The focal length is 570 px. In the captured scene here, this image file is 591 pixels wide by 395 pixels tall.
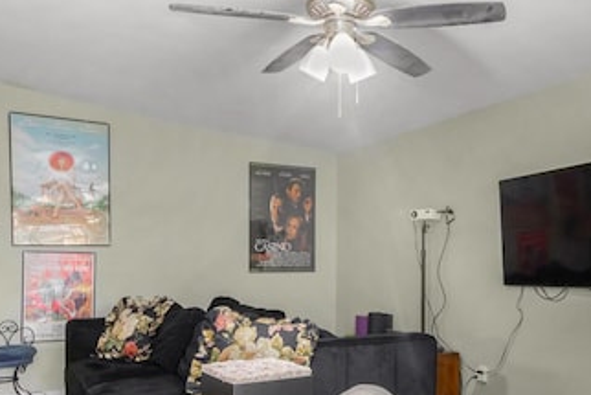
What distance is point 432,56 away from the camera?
353 cm

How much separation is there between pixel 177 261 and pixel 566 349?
3504 millimetres

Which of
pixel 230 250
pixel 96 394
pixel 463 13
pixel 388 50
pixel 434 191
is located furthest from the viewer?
pixel 230 250

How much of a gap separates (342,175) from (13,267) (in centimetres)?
315

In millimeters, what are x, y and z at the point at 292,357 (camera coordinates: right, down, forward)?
(-10, 828, 2873)

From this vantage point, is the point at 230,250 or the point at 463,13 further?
the point at 230,250

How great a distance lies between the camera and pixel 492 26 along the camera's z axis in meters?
3.05

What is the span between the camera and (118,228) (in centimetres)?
523

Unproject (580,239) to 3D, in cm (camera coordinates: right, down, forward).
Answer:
(172, 25, 324)

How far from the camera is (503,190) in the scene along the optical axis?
383 centimetres

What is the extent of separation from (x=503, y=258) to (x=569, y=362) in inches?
33.1

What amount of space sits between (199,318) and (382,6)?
231cm

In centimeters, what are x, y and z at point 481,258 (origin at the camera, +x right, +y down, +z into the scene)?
(142, 46, 414)

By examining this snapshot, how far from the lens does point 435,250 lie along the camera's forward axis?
15.2 feet

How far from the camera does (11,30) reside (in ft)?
12.9

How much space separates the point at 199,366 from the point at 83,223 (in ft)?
8.21

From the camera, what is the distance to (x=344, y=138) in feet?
18.5

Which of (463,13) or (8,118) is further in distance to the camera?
(8,118)

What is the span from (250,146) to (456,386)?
3.08 m

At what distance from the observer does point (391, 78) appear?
4.03m

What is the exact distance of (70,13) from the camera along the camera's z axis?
3.53 metres

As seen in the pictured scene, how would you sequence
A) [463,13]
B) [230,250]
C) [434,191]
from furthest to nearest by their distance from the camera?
[230,250], [434,191], [463,13]
